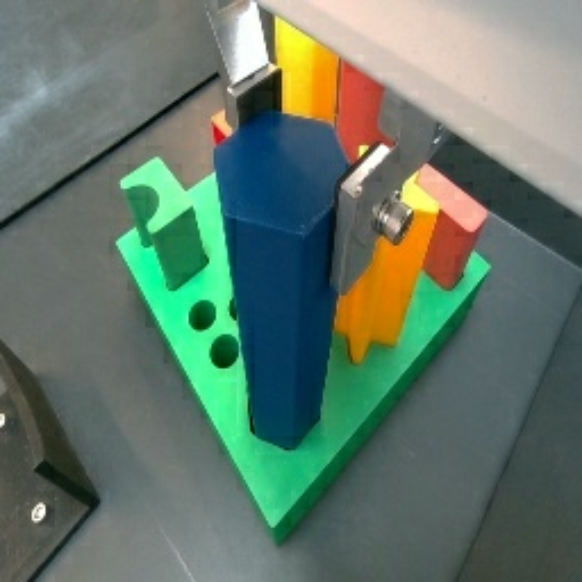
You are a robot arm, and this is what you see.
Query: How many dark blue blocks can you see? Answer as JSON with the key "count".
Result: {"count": 1}
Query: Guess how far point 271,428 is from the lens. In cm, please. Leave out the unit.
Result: 21.7
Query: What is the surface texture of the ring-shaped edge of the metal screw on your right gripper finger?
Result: Ridged (knurled)
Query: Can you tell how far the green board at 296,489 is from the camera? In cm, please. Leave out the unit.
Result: 21.6
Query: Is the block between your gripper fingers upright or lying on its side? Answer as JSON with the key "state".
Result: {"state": "upright"}
